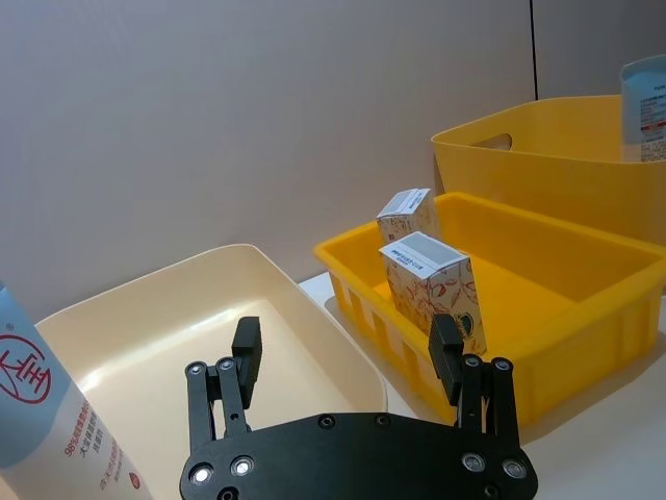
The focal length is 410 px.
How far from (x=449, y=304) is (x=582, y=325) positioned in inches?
2.93

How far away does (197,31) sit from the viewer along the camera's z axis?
391 mm

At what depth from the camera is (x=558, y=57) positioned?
55.9 centimetres

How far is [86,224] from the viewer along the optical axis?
41.1 centimetres

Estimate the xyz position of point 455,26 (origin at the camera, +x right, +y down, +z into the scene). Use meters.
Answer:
(0.149, -0.272, 0.490)

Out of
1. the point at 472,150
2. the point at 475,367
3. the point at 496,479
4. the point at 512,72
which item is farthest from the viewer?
the point at 512,72

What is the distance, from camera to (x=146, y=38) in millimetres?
378

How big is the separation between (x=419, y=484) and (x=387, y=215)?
0.870 ft

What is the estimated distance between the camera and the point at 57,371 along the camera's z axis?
220mm

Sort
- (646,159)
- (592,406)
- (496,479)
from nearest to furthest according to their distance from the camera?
(496,479) < (592,406) < (646,159)

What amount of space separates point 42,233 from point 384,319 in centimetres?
34.7

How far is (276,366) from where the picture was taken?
1.212 feet

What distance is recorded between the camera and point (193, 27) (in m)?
0.389

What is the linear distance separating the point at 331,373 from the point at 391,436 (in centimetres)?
20.7

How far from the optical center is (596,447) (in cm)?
23.7

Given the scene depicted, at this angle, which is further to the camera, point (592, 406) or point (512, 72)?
point (512, 72)

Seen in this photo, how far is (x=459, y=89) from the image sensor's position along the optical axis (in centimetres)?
51.8

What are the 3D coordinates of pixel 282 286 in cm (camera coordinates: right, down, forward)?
(-4.5, 3.2, 37.7)

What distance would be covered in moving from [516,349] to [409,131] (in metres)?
0.355

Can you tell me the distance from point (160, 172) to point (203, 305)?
154mm

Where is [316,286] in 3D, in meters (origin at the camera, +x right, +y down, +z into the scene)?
(-0.018, 0.042, 0.499)

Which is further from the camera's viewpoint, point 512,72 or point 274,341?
point 512,72

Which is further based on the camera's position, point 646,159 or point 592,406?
point 646,159
